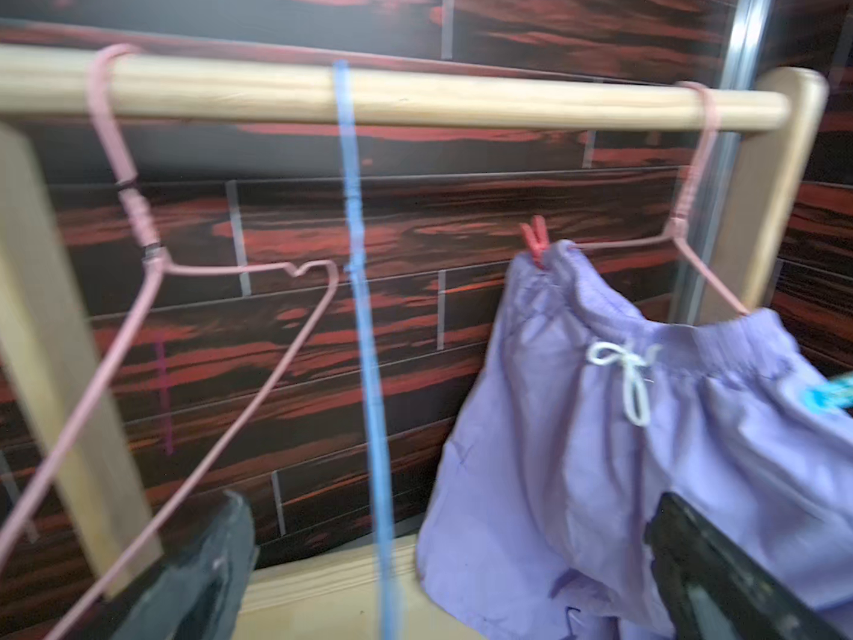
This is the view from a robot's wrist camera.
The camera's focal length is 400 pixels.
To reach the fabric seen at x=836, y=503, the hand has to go right.
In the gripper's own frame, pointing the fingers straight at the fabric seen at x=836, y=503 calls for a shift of 22.6 cm right and 12.2 cm down.
